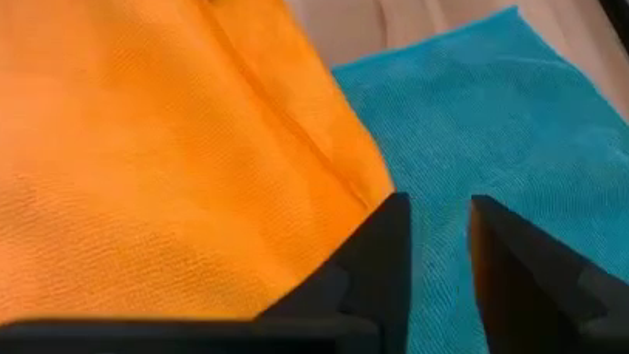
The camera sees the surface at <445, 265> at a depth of 9 in.
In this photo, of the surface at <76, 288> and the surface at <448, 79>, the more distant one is the surface at <448, 79>.
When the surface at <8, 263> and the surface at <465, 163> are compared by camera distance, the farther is the surface at <465, 163>.
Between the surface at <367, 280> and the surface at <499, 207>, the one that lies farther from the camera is the surface at <499, 207>.
